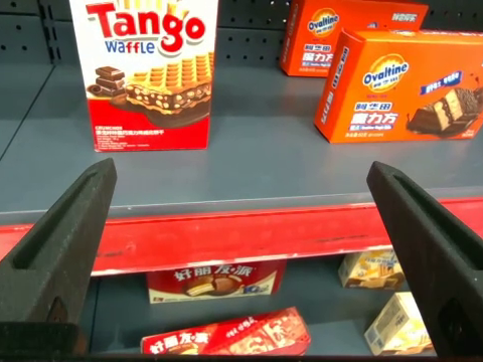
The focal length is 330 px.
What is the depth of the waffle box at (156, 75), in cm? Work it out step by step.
Real span ≈ 10.6 cm
Edges: (83, 75), (213, 75)
Span in pixels = 213 - 83 = 130 px
Depth = focal length × real span / span in pixels = 330 × 10.6 / 130 = 26.9 cm
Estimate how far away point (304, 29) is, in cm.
46.6
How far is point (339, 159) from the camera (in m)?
0.315
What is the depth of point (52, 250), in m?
0.080
